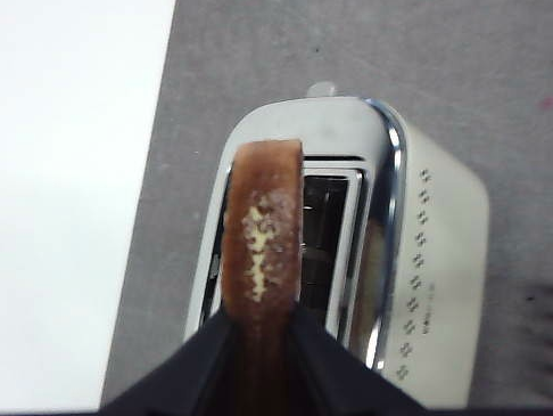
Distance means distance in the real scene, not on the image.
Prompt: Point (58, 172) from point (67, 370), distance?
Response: Roughly 10.2 in

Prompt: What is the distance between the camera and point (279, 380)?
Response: Roughly 4.3 in

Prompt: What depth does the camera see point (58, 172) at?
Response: Roughly 25.6 in

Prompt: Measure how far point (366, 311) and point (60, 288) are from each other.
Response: Roughly 19.4 in

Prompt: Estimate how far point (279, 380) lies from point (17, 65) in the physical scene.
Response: Roughly 24.5 in

